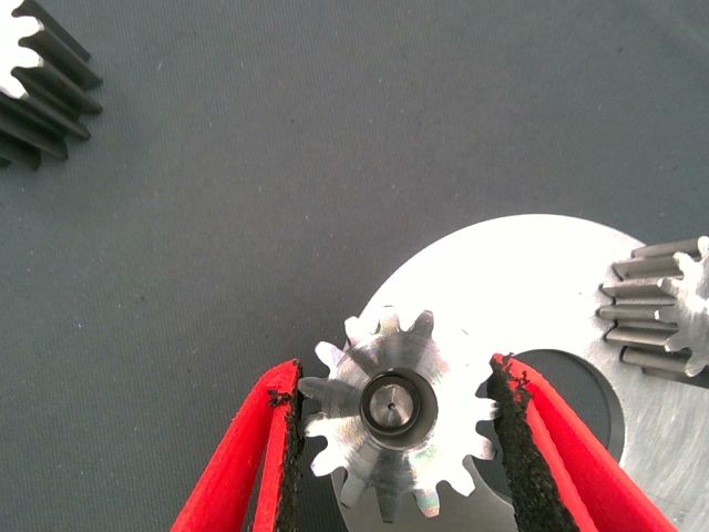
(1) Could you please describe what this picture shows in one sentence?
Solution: A gripper with red fingers holds a silver metal gear over a round metal plate on a dark grey surface, with two more metal gears at the edges of the view.
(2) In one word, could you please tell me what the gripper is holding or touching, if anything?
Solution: Gear
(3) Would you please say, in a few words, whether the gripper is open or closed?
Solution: Partly closed, gripping an object
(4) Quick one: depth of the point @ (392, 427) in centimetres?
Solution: 8.4 cm
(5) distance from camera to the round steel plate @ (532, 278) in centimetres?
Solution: 14.0 cm
